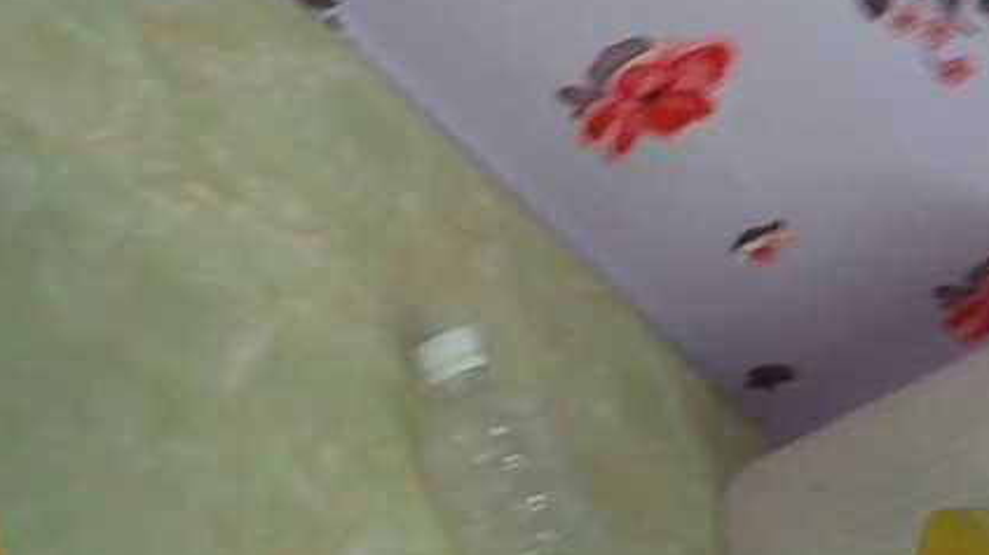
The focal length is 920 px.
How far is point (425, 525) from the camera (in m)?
0.42
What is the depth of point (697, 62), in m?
0.60
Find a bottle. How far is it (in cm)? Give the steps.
Location: (528, 537)
Opposite edges: (451, 538), (574, 486)
Size in pixels = sqrt((574 - 451)^2 + (538 - 486)^2) = 134 px
True size ≈ 6.0 cm
Depth = focal length * true size / size in pixels = 920 * 6.0 / 134 = 41.2 cm
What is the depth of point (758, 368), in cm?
76.6
